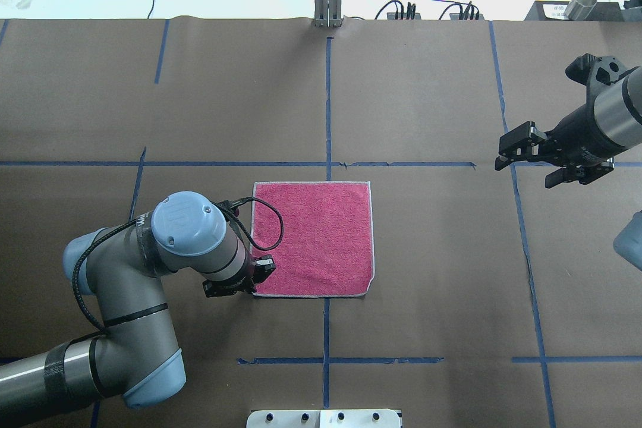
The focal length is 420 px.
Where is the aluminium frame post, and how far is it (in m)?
(327, 13), 0.992 m
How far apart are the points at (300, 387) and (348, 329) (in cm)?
13.3
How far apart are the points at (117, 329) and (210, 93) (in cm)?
62.7
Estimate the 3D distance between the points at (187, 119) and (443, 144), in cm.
57.3
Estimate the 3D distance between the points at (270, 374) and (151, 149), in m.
0.537
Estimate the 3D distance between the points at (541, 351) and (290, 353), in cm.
46.0
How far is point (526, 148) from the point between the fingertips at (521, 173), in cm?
7.6
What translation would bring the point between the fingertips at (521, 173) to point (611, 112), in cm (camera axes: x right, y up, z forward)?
1.3, 5.0, -19.8
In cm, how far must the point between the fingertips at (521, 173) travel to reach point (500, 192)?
22.7
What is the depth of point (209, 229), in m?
0.485
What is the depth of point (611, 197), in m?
0.874
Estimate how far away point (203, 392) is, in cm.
73.5
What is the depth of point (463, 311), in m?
0.789
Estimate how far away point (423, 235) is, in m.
0.842
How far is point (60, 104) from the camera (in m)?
0.939
